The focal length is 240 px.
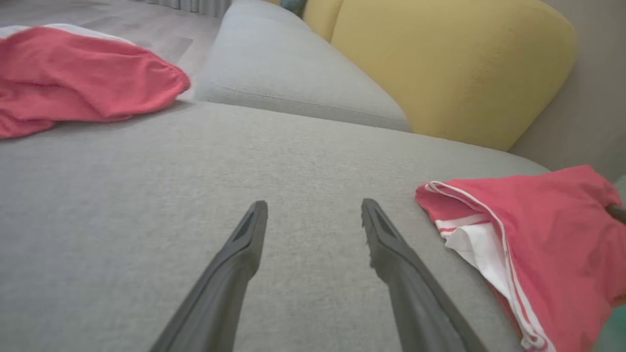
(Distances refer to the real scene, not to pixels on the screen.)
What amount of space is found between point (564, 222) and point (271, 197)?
27.8cm

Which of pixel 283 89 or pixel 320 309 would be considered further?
pixel 283 89

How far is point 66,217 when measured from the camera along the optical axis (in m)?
0.153

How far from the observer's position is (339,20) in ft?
4.307

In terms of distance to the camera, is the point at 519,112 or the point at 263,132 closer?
the point at 263,132

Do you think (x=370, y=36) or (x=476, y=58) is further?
(x=370, y=36)

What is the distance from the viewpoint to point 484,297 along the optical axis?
0.618ft

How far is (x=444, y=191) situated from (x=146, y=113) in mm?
337

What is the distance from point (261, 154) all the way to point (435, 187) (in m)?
0.182

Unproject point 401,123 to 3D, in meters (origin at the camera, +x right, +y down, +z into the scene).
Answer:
(0.250, -0.176, 0.665)

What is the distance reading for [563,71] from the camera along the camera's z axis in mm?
562

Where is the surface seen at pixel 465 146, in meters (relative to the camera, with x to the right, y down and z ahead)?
(0.306, -0.079, 0.472)

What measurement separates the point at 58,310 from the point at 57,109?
0.196m

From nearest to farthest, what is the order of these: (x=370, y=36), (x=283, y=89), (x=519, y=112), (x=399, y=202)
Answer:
(x=399, y=202)
(x=283, y=89)
(x=519, y=112)
(x=370, y=36)

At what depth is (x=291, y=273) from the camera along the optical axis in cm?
16.3

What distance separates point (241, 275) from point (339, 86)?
0.624 m

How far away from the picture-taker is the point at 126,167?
0.198 meters

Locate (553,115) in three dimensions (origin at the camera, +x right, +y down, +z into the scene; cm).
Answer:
(67.4, -20.0, 63.4)

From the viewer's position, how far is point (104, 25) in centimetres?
166.3

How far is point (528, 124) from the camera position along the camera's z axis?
66.1cm

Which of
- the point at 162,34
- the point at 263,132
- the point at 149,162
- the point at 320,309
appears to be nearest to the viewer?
the point at 320,309

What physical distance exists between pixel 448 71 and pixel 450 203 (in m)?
0.531

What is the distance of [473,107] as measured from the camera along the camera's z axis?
1.940 ft
